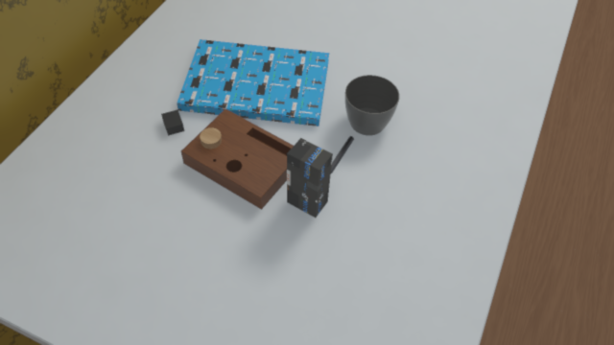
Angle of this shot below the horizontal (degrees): 53
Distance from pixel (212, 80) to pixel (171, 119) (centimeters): 10.8
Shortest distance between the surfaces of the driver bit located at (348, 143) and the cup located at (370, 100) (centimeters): 1.5
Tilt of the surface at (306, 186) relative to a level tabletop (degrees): 90
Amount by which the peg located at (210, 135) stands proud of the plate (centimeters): 1.2
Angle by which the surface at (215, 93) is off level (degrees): 0
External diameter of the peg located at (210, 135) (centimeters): 3.2
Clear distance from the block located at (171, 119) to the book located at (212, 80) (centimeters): 1.3
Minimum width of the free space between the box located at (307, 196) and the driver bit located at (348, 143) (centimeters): 4.7
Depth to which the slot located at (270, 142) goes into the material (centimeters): 2.3
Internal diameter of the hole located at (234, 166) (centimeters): 2.4
